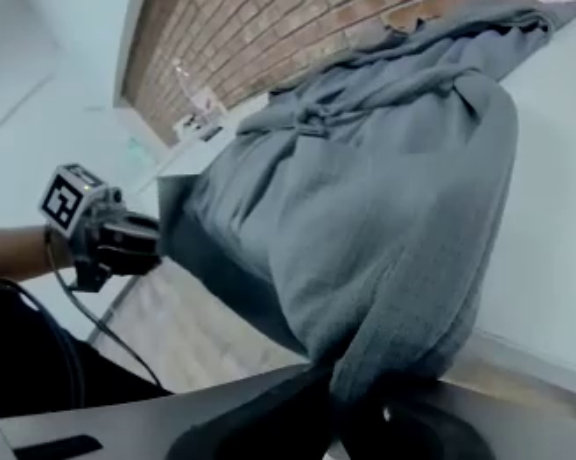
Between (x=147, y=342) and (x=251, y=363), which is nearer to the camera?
(x=251, y=363)

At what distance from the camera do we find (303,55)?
79.2 cm

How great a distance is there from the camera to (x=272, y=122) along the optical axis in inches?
11.26

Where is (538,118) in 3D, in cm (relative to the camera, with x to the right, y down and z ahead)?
(14.7, -7.0, 11.0)

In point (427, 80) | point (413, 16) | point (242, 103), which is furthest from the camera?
point (242, 103)

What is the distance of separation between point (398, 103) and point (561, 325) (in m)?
0.172

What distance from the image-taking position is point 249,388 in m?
0.085

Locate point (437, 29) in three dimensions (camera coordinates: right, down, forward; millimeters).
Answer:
(188, -275, 271)

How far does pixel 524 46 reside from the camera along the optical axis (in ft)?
0.502

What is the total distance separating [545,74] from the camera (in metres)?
0.124

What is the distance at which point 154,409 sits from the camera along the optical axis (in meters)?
0.067

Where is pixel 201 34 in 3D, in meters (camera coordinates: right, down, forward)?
(-0.402, -0.841, 1.014)

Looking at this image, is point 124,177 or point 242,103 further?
point 124,177

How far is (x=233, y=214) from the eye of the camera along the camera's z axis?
0.224 m

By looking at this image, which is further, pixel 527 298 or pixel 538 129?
pixel 538 129

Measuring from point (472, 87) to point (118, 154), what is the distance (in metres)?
3.130

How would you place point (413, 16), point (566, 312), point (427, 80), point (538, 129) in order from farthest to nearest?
point (413, 16), point (427, 80), point (538, 129), point (566, 312)

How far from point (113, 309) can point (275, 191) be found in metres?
2.889

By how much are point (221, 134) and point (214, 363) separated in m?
0.958

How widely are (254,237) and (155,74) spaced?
193.8 cm

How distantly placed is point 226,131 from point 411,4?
621 millimetres

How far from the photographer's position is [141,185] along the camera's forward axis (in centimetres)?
123.2

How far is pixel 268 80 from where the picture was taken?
3.265ft
